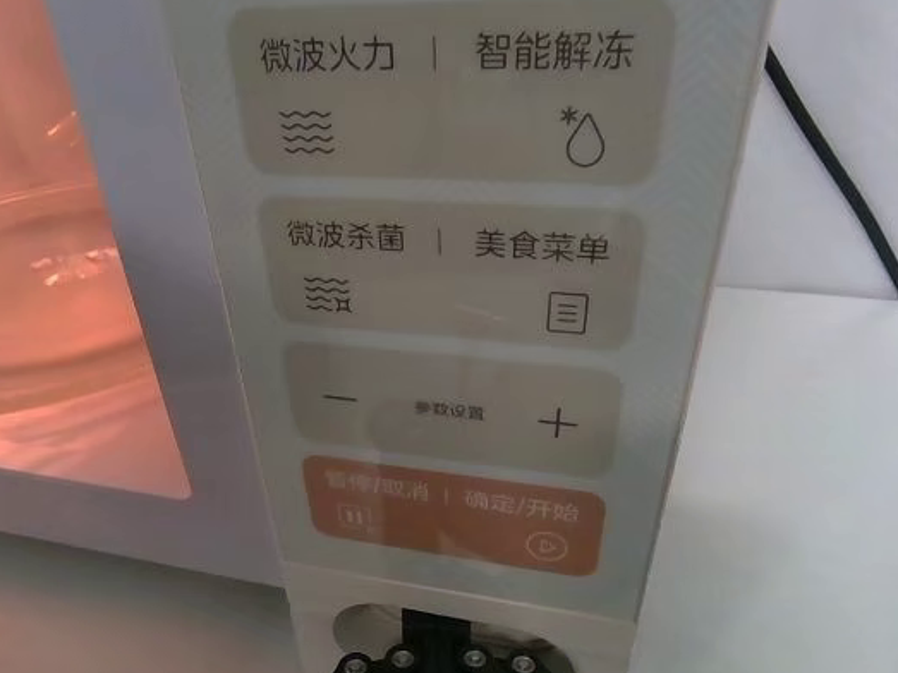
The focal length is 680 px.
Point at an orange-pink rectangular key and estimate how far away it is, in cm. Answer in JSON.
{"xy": [450, 519], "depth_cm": 13.3}
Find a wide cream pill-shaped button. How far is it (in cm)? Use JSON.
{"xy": [366, 630], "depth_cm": 16.9}
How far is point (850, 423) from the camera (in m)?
0.287
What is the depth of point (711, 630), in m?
0.211
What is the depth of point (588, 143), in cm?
8.8
